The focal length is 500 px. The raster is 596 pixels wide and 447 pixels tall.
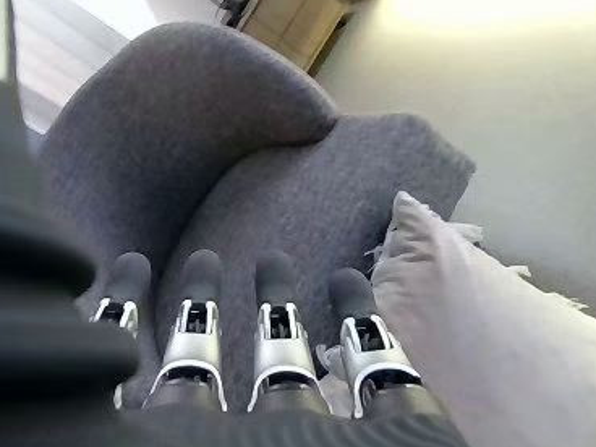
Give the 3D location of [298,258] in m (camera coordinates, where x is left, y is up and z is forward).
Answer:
(0.004, -0.050, 0.754)

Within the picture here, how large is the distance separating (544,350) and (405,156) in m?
0.282

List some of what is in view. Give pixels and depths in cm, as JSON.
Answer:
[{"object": "armchair", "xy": [225, 153], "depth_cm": 112.3}, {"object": "cushion", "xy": [515, 363], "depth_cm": 64.7}]

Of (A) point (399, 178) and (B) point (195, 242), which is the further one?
(B) point (195, 242)

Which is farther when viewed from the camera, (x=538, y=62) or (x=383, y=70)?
(x=383, y=70)

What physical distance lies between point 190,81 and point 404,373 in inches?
37.20

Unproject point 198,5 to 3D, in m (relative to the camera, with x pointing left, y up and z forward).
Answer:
(0.429, 0.934, 2.039)

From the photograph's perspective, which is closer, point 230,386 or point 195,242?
point 230,386

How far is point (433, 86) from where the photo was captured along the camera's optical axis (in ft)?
4.623

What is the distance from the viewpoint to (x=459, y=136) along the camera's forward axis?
1242 mm

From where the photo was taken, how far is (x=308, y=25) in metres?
1.984

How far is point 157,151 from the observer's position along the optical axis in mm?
1121

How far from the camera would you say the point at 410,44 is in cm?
159.6

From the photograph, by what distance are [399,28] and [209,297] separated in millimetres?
1732

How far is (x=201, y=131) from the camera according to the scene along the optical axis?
108.6cm

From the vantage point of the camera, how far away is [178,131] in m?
1.099

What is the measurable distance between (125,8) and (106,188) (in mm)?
1175

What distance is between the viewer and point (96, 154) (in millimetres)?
1105
